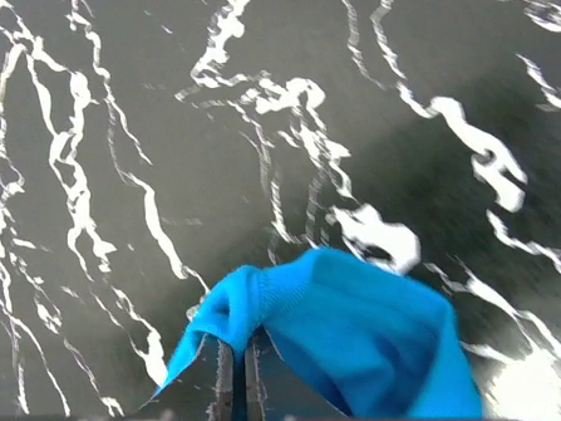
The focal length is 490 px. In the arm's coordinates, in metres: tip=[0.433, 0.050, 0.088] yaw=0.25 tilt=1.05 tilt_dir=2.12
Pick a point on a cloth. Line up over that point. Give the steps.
Cloth: at (398, 333)
Where the gripper would land: (319, 329)
Gap right in the image ≈ 0.038 m
Gap up in the image ≈ 0.000 m
Image right, in the arm's axes = (cos(yaw), sin(yaw)) = (cos(0.25), sin(0.25)) = (0.969, 0.247)
Image up, in the arm's axes = (-sin(yaw), cos(yaw)) = (-0.247, 0.969)
Move = gap right × image right + gap up × image up = 0.038 × (0.969, 0.247) + 0.000 × (-0.247, 0.969) = (0.037, 0.009) m
New position = tip + move = (0.433, 0.050) + (0.037, 0.009) = (0.470, 0.059) m
Length of the move = √(0.037² + 0.009²) = 0.038 m
Lined up already (within 0.02 m)? 0.038 ≥ 0.02, so no
